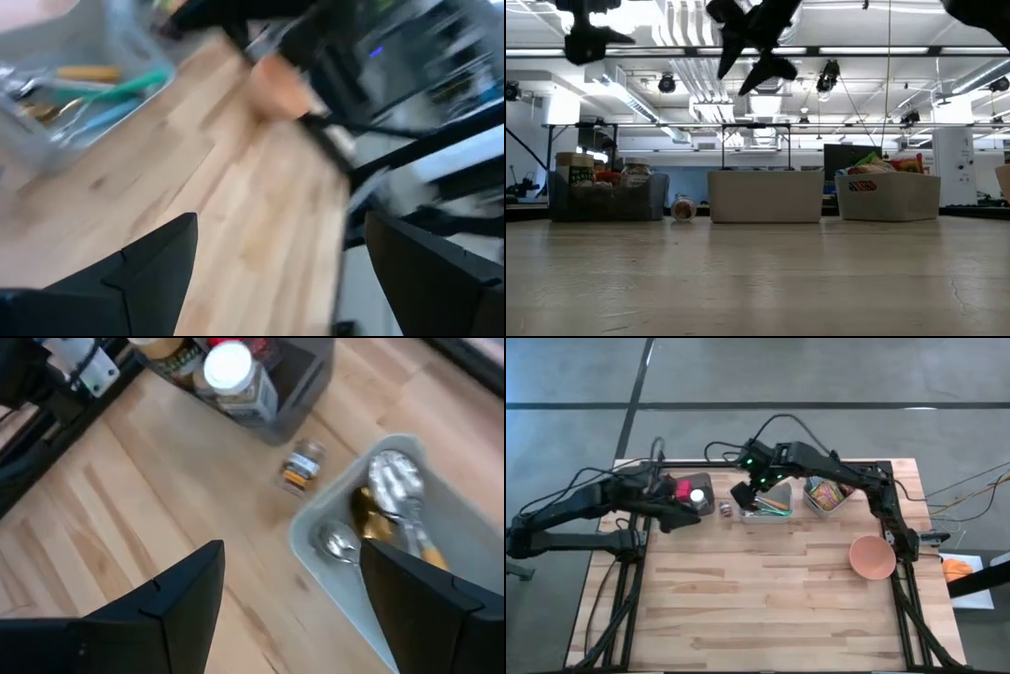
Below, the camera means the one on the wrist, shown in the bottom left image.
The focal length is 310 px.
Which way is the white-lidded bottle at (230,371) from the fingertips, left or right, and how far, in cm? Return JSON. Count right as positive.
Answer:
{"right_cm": -4.6}
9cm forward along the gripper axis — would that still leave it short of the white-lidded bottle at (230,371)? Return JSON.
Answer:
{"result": true}
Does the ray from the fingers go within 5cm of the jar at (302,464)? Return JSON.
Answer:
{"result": true}
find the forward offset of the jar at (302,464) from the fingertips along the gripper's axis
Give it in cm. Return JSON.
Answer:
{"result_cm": 20.9}
